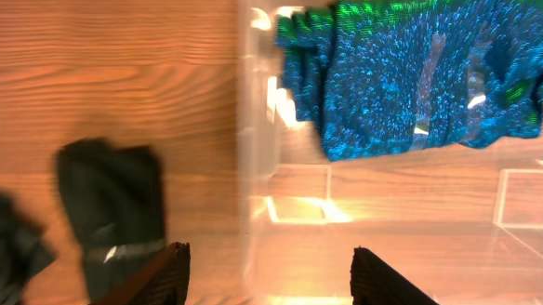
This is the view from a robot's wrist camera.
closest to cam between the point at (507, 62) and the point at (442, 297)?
I'd say the point at (507, 62).
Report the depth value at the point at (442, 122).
About 29.2 cm from the camera.
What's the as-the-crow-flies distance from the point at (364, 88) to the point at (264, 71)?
Roughly 11.3 cm.
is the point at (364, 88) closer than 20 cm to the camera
No.
